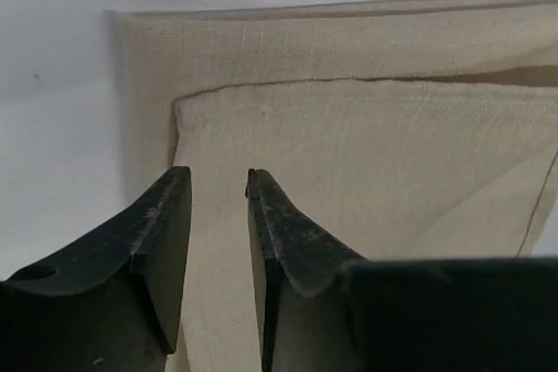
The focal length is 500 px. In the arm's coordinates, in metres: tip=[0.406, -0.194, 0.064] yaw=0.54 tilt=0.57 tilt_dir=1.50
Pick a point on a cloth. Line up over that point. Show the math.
Cloth: at (417, 124)
Going straight down, the gripper lands at: (181, 119)
Gap right in the image ≈ 0.106 m
Gap up in the image ≈ -0.018 m
Image right, in the arm's axes = (cos(yaw), sin(yaw)) = (cos(0.54), sin(0.54)) = (0.858, 0.514)
Image up, in the arm's axes = (-sin(yaw), cos(yaw)) = (-0.514, 0.858)
Move = gap right * image right + gap up * image up = 0.106 * (0.858, 0.514) + (-0.018) * (-0.514, 0.858) = (0.100, 0.039) m
New position = tip + move = (0.406, -0.194) + (0.100, 0.039) = (0.506, -0.155) m
Distance to move = sqrt(0.100^2 + 0.039^2) = 0.107 m
Lined up to begin with (within 0.02 m)? 0.107 >= 0.02, so no
